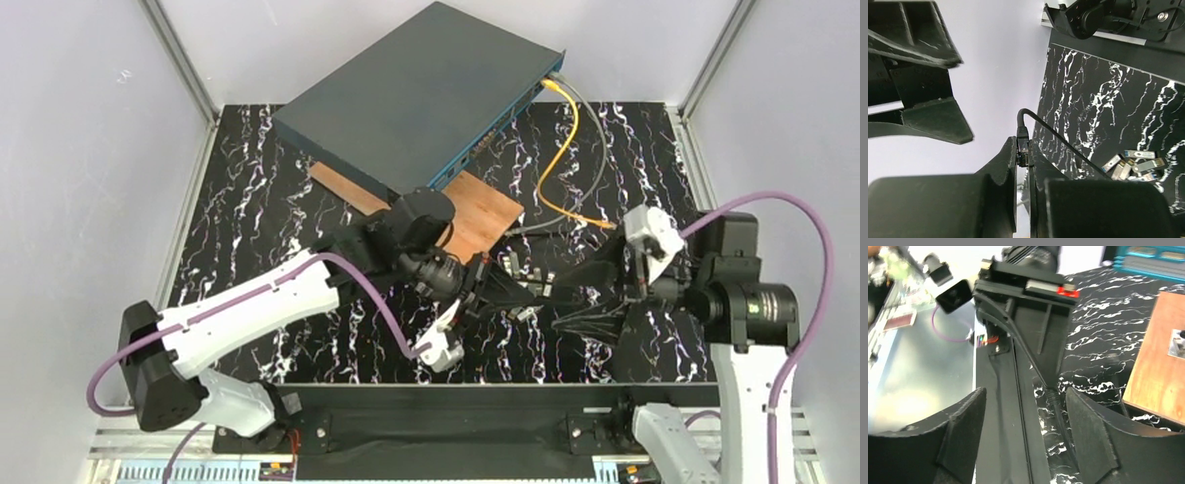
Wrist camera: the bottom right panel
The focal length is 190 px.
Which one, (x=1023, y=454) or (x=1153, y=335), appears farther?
(x=1153, y=335)

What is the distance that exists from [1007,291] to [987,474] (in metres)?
0.395

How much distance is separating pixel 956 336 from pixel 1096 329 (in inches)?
19.37

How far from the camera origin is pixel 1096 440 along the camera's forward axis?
0.279 feet

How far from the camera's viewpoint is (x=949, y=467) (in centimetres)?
8.0

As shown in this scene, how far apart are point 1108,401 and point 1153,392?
105 millimetres

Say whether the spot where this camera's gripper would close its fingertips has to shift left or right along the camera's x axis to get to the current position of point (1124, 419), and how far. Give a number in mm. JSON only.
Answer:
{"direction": "right", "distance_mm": 45}

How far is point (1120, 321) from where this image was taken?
0.611m

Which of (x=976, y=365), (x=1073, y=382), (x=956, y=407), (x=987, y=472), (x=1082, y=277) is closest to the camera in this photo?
(x=956, y=407)

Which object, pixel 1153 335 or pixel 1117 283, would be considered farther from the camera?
pixel 1117 283

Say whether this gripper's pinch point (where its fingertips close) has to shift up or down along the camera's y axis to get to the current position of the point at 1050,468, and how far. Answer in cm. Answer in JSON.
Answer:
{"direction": "down", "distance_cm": 19.6}

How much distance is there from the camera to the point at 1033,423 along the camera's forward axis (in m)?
0.475

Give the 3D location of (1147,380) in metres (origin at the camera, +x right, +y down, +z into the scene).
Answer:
(0.293, 0.034, 0.471)

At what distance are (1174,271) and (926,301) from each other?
94.0 centimetres

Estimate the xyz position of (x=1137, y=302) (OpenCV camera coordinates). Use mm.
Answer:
(368, -218, 647)

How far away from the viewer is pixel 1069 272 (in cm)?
81.8

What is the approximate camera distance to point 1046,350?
189mm

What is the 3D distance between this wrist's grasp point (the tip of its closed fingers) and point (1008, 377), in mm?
417

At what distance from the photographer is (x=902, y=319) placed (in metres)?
0.846

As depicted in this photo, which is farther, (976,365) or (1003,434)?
(976,365)

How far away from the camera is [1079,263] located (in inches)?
31.87

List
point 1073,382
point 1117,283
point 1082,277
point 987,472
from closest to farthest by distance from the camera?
point 987,472 → point 1073,382 → point 1117,283 → point 1082,277

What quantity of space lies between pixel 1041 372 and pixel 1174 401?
409 millimetres

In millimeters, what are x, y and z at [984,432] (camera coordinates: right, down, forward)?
(-107, 162, 479)

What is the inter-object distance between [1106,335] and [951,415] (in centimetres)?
58.1

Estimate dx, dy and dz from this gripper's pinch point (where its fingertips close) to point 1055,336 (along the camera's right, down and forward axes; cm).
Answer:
(2.9, -5.0, 4.2)

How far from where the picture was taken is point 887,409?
1.904 feet
